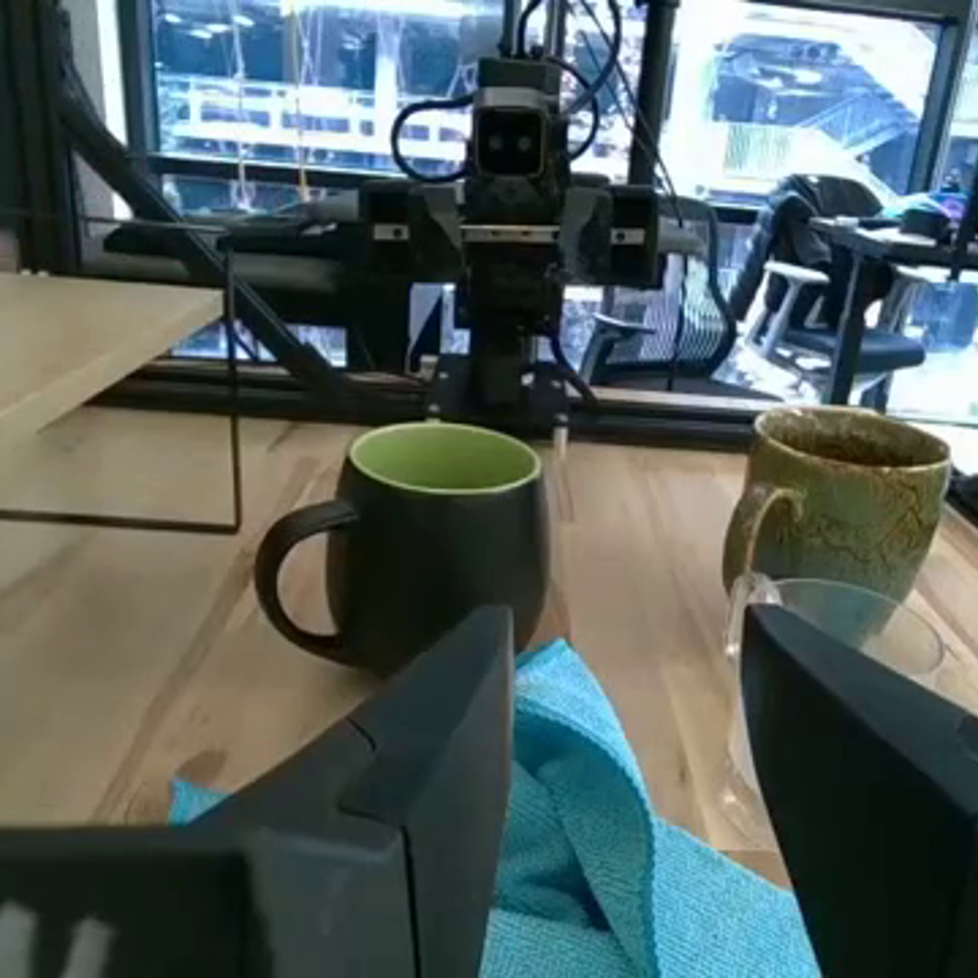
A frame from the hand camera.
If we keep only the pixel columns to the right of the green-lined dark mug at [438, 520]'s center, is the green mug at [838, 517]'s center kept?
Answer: yes
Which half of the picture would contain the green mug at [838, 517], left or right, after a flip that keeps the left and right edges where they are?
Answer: right
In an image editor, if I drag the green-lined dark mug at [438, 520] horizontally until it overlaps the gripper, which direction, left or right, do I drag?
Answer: right
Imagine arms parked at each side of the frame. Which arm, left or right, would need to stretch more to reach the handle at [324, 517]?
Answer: right
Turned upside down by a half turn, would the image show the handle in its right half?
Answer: yes
